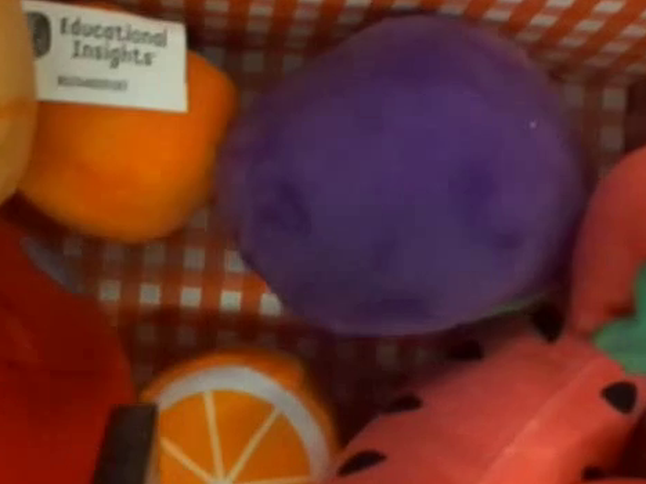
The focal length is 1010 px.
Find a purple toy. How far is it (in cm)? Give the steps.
Pixel: (401, 191)
Opposite edges: (241, 252), (563, 112)
Span in the image = √((563 − 241)² + (252 − 112)²) = 351 px
Actual span ≈ 7.4 cm
Depth = focal length × actual span / span in the image = 1010 × 7.4 / 351 = 21.3 cm
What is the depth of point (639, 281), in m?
0.192
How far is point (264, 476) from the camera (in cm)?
22.5
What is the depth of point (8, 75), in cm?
15.8
